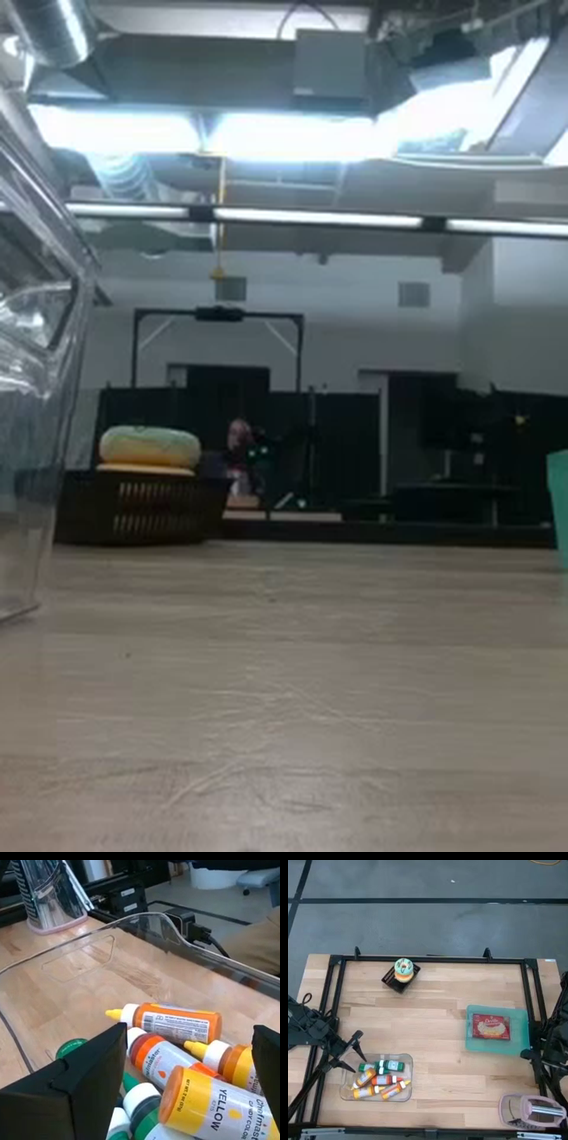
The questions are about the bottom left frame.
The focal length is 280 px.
For the TCP to aim directly at the yellow bottle @ (207, 1101), the required in-plane correction is 0.019m to the right and 0.076m down.
The left-right offset of the bin @ (56, 959) with respect to the end effector is 0.197m to the left.
The distance from the fingertips to the orange bottle @ (172, 1021) is 0.159m.
Projected onto the approach axis, the distance from the fingertips to the yellow bottle @ (207, 1101) comes to 0.048m.
Depth-wise, along the approach, the bin @ (56, 959) lies in front of the fingers by 0.380m.
